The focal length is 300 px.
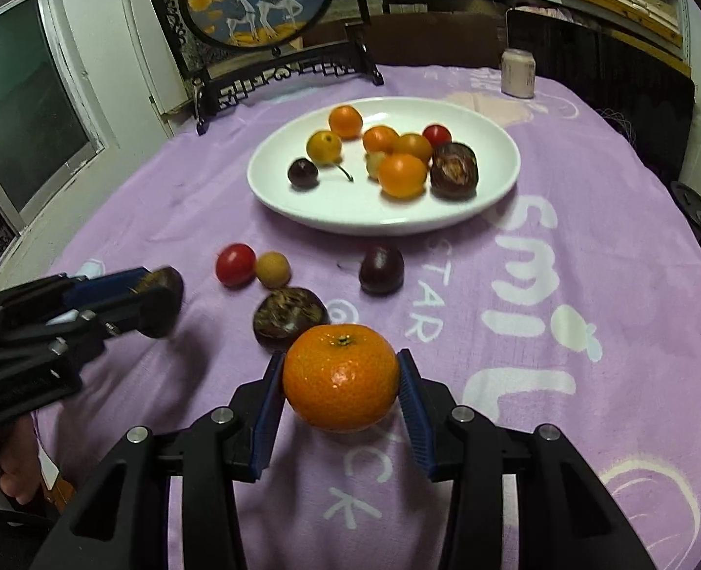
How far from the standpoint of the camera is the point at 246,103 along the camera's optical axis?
544 millimetres

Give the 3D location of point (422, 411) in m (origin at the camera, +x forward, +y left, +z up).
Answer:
(0.082, -0.022, -0.038)

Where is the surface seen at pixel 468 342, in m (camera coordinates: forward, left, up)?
(0.158, -0.067, -0.032)

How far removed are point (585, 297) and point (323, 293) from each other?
0.179 metres

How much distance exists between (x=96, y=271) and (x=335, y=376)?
0.334m

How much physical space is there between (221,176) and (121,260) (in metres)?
0.155

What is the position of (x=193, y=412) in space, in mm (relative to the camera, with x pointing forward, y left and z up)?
(152, 95, -77)

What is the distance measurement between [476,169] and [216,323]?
8.90 inches

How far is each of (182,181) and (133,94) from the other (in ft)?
4.029

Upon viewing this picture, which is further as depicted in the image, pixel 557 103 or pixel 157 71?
pixel 157 71

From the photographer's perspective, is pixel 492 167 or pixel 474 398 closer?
pixel 474 398

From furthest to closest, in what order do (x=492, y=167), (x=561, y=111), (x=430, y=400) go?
1. (x=561, y=111)
2. (x=492, y=167)
3. (x=430, y=400)

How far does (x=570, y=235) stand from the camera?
7.44 inches

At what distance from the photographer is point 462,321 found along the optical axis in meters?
0.167

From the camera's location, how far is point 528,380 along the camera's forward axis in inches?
5.33

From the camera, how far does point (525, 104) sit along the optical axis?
36.4cm

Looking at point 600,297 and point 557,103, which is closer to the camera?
point 600,297

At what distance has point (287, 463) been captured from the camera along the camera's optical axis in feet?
0.427

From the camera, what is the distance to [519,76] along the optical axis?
366mm

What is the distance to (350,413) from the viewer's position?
0.314 feet

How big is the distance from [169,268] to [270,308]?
2.48 inches

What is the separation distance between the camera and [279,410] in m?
0.101

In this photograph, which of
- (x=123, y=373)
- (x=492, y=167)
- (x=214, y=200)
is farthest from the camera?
(x=214, y=200)
